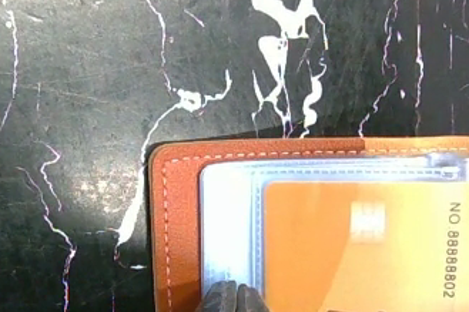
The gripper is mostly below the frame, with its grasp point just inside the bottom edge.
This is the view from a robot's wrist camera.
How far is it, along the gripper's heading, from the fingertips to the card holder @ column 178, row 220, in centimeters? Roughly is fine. 1
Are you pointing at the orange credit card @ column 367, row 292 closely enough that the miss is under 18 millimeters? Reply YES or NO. NO.
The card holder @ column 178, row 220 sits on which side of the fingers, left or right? left
